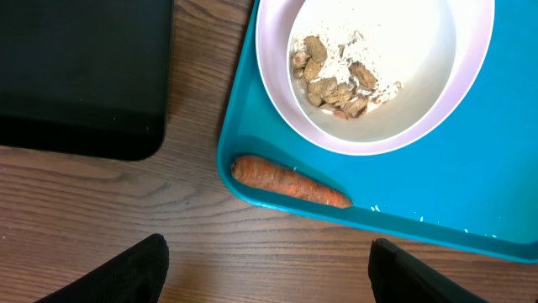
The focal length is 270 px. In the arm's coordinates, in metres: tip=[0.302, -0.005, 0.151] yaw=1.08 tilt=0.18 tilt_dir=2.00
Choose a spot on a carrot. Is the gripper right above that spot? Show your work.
Carrot: pixel (261, 173)
Going straight down, the gripper lands at: (249, 135)
Offset right in the picture ~ 0.008 m
Offset up in the picture ~ -0.026 m
Picture right, in the arm's axes = (cos(yaw), sin(yaw)) = (cos(1.08), sin(1.08)) = (0.471, 0.882)
Picture up, in the arm's axes = (-sin(yaw), cos(yaw)) = (-0.882, 0.471)
Move = offset right * picture right + offset up * picture up = 0.008 * (0.471, 0.882) + (-0.026) * (-0.882, 0.471) = (0.027, -0.005) m
Target = tip + move = (0.302, -0.005) + (0.027, -0.005) = (0.329, -0.010) m
Length of the move = sqrt(0.027**2 + (-0.005)**2) = 0.027 m
Lined up (within 0.02 m)? 0.027 >= 0.02, so no
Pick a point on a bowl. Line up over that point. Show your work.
Bowl: pixel (450, 45)
Going straight down, the gripper lands at: (249, 135)
Offset right in the picture ~ 0.143 m
Offset up in the picture ~ 0.076 m
Picture right, in the arm's axes = (cos(yaw), sin(yaw)) = (cos(1.08), sin(1.08)) = (0.471, 0.882)
Picture up, in the arm's axes = (-sin(yaw), cos(yaw)) = (-0.882, 0.471)
Move = offset right * picture right + offset up * picture up = 0.143 * (0.471, 0.882) + 0.076 * (-0.882, 0.471) = (0.000, 0.162) m
Target = tip + move = (0.302, -0.005) + (0.000, 0.162) = (0.302, 0.157) m
Length of the move = sqrt(0.000**2 + 0.162**2) = 0.162 m
Lined up to begin with (within 0.02 m)? 0.162 >= 0.02, so no
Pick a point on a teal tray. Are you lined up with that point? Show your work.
Teal tray: pixel (450, 188)
Going straight down, the gripper lands at: (249, 135)
Offset right in the picture ~ 0.211 m
Offset up in the picture ~ -0.060 m
Picture right, in the arm's axes = (cos(yaw), sin(yaw)) = (cos(1.08), sin(1.08)) = (0.471, 0.882)
Picture up, in the arm's axes = (-sin(yaw), cos(yaw)) = (-0.882, 0.471)
Move = offset right * picture right + offset up * picture up = 0.211 * (0.471, 0.882) + (-0.060) * (-0.882, 0.471) = (0.152, 0.158) m
Target = tip + move = (0.302, -0.005) + (0.152, 0.158) = (0.454, 0.153) m
Length of the move = sqrt(0.152**2 + 0.158**2) = 0.219 m
Lined up (within 0.02 m)? 0.219 >= 0.02, so no
